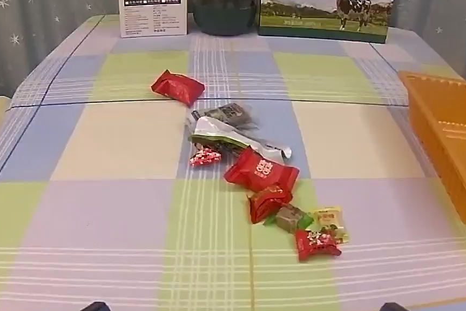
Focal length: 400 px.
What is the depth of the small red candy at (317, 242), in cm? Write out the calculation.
Real size ~ 3.6 cm
Edge pixels: (295, 246), (334, 240)
Size in the image = sqrt((334 - 295)**2 + (246 - 240)**2) = 39 px
Depth = focal length * real size / size in the image = 400 * 3.6 / 39 = 36.9 cm
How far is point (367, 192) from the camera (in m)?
0.429
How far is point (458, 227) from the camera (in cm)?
39.4
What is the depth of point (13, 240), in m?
0.351
